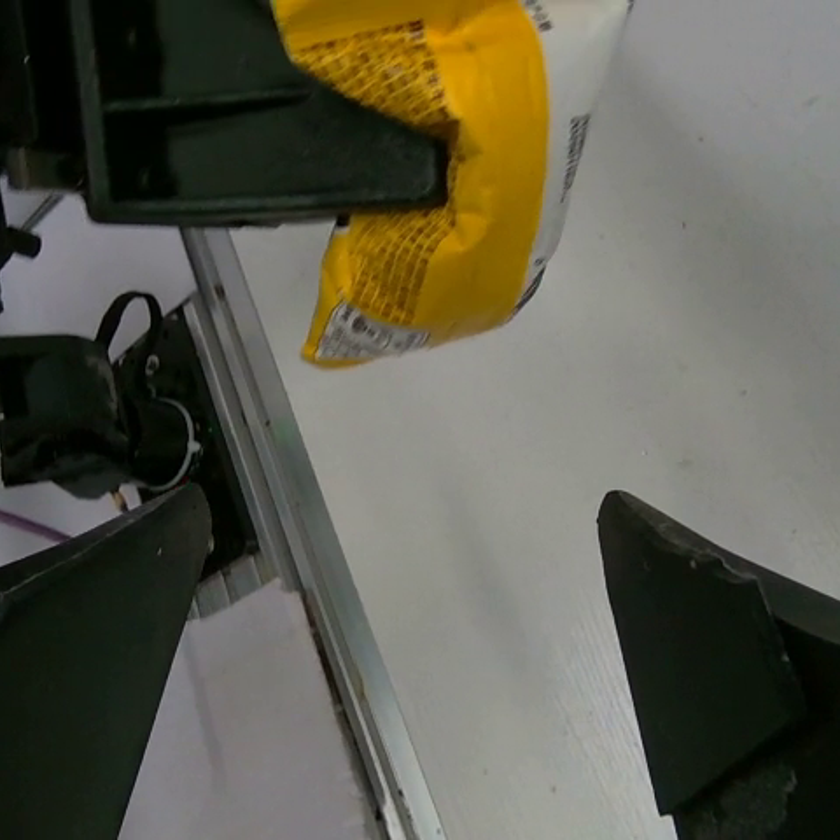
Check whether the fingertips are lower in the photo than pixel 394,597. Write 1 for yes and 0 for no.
0
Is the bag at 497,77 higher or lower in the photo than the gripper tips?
higher
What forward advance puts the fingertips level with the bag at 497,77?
about 1.5 in
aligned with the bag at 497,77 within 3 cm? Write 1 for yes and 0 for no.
0
